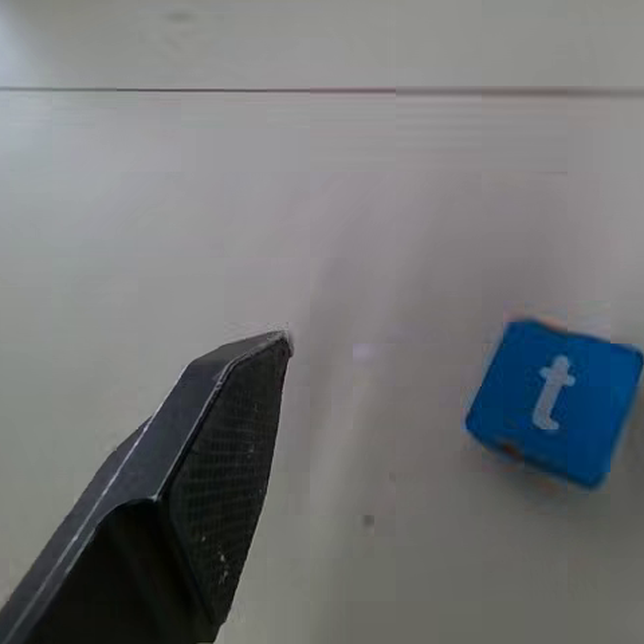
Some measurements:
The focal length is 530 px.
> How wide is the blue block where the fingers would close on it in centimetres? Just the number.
2.9
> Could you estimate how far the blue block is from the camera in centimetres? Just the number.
11.0
